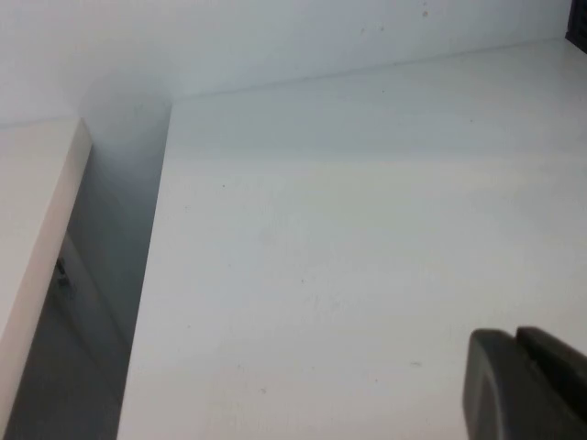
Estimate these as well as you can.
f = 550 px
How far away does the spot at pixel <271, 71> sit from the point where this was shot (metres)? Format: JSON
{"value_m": 0.51}
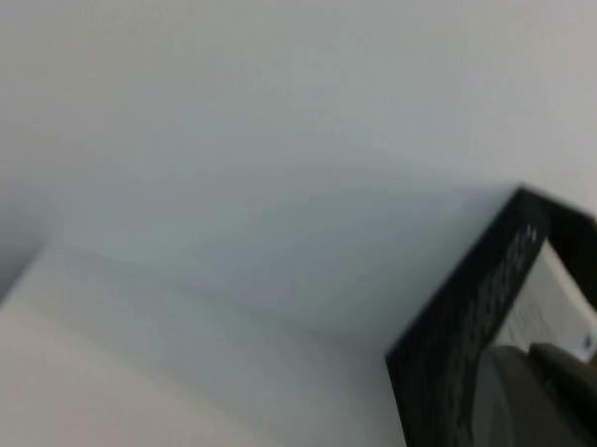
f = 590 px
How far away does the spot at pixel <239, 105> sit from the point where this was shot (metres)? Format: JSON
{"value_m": 0.53}
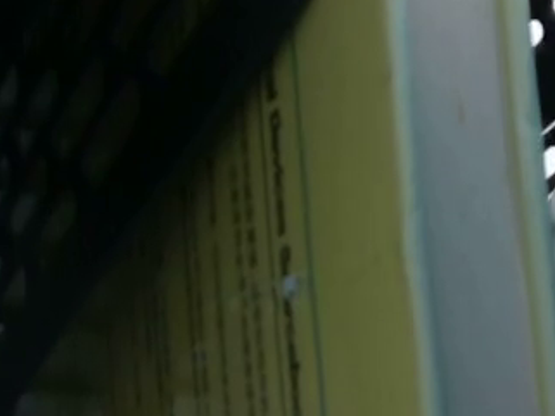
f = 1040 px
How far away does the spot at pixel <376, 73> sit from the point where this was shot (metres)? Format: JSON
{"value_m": 0.13}
